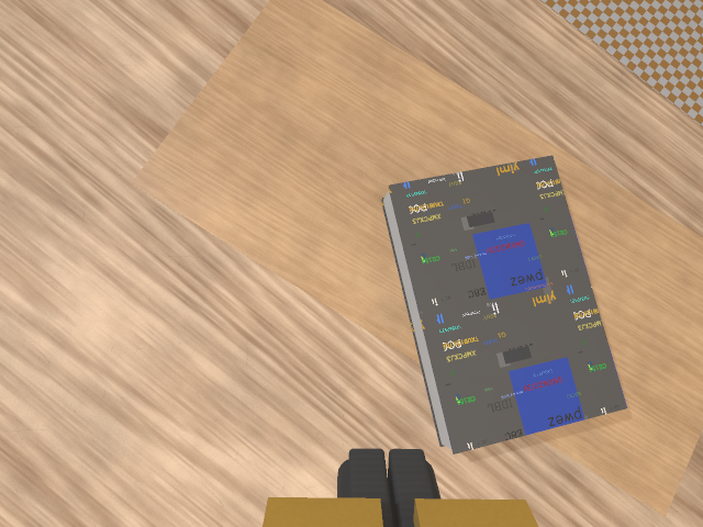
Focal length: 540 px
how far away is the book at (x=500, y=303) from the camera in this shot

around 39.3 cm

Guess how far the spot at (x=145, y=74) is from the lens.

around 43.0 cm

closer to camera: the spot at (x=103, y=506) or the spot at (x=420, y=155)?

the spot at (x=103, y=506)

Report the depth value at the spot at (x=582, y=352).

around 39.4 cm

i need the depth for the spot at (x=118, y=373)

around 38.7 cm

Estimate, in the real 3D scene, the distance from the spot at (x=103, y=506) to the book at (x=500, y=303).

around 31.4 cm

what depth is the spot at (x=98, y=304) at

around 39.4 cm

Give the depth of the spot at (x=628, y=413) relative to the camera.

around 42.5 cm

